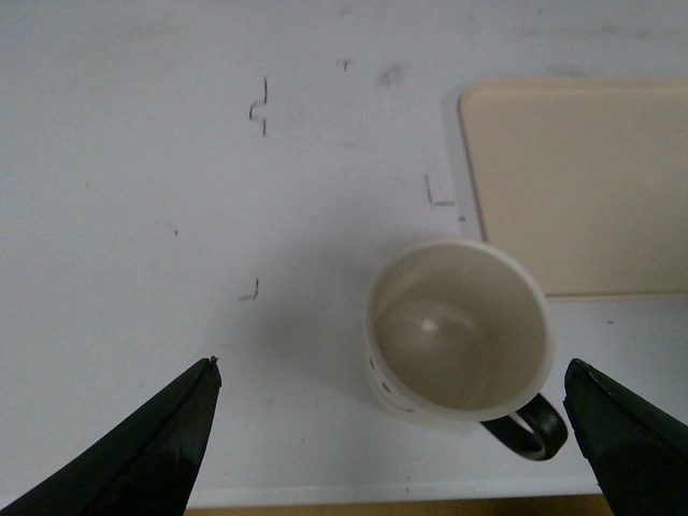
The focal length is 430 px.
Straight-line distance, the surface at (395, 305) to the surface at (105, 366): 19.7 cm.
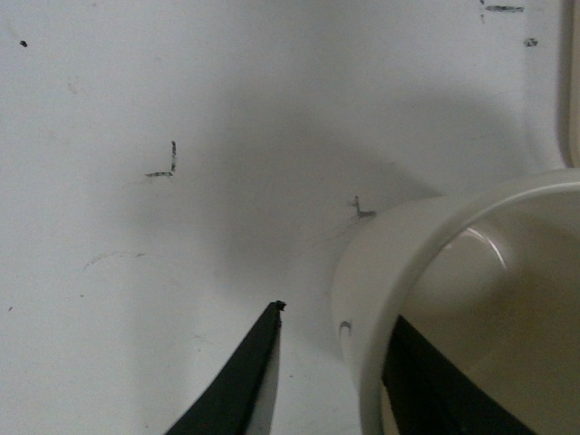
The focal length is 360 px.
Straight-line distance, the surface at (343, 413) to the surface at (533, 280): 9.9 cm.
